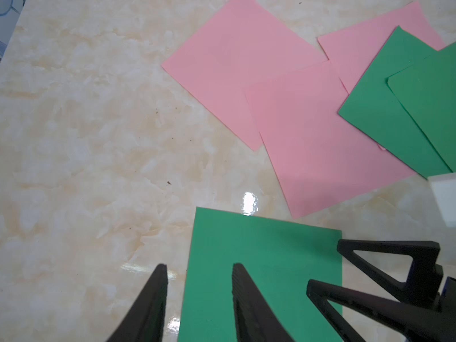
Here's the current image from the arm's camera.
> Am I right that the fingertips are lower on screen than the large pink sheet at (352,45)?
yes
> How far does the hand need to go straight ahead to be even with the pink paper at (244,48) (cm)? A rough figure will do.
28
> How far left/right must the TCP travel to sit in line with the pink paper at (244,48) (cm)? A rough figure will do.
7 right
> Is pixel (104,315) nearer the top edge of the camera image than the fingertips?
no
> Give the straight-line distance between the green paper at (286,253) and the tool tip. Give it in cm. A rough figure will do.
18
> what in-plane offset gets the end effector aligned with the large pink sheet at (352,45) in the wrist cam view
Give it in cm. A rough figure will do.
24 right, 11 up
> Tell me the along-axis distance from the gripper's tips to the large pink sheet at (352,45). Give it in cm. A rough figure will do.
29
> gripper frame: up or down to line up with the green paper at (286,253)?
down
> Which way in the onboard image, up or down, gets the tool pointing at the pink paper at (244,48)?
up
